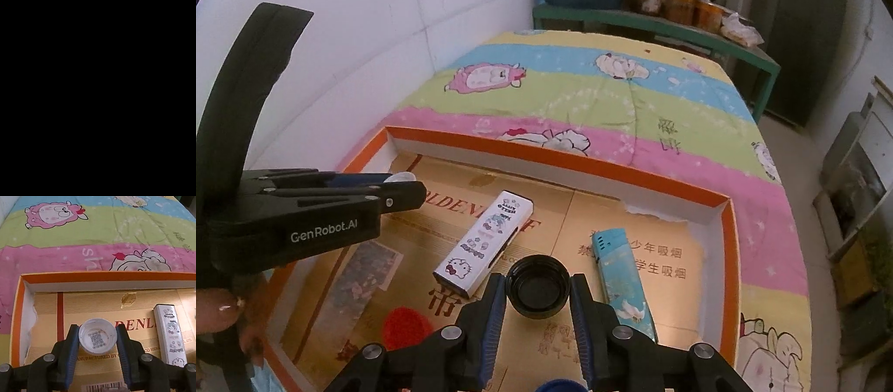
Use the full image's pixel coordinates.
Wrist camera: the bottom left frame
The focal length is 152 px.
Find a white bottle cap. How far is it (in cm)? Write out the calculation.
Location: (98, 335)
Edge pixels: (93, 318), (102, 354)
Size in the image = √((102 - 93)² + (354 - 318)²) = 37 px
Actual size ≈ 3.0 cm
Depth = focal length · actual size / size in the image = 152 · 3.0 / 37 = 12.3 cm
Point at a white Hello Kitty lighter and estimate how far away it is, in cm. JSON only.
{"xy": [170, 337], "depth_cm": 13.2}
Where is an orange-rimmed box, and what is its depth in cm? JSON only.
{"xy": [125, 275], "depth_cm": 15.1}
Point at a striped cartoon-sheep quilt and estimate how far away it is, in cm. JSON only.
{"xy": [100, 228], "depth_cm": 23.7}
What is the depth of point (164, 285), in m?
0.174
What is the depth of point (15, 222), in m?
0.232
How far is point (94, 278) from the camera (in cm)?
15.0
